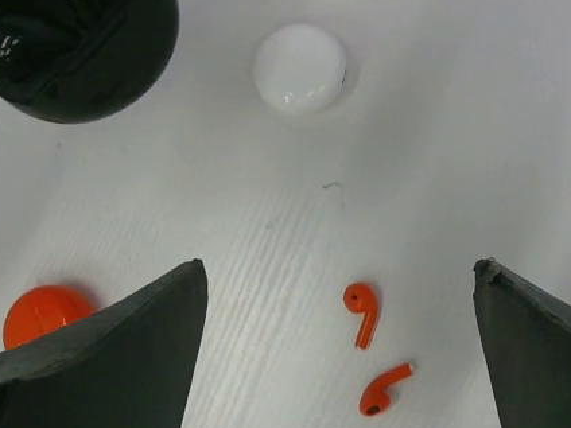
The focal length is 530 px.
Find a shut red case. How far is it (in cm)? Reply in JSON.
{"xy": [43, 315], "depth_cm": 27.5}
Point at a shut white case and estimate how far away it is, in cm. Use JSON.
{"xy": [302, 69], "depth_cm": 26.7}
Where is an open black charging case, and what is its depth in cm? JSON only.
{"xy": [70, 22], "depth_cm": 11.7}
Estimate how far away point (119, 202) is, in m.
0.297
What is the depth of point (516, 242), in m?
0.256
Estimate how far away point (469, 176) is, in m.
0.264
